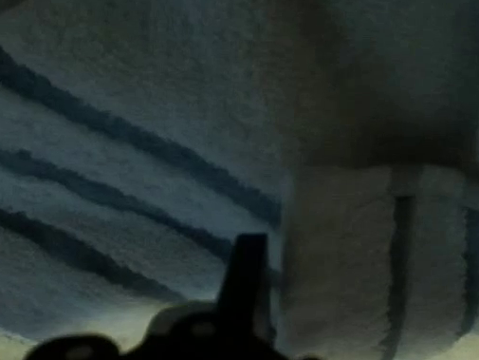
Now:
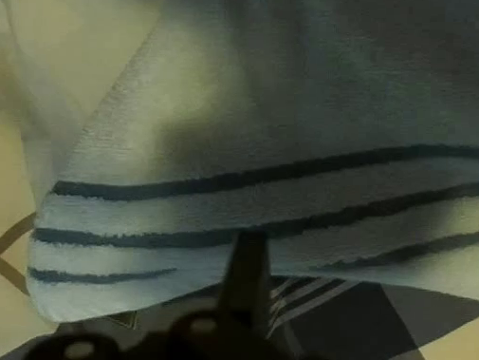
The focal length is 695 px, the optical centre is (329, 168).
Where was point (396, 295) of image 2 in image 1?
out of view
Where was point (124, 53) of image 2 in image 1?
hidden
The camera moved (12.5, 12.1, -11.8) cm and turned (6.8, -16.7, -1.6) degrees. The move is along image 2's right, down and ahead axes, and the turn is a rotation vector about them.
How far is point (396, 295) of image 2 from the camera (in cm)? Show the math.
In image 1: out of view, so can't triangulate
Estimated depth ≈ 46.2 cm
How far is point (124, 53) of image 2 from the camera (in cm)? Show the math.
In image 1: hidden, so can't triangulate
Estimated depth ≈ 32.4 cm
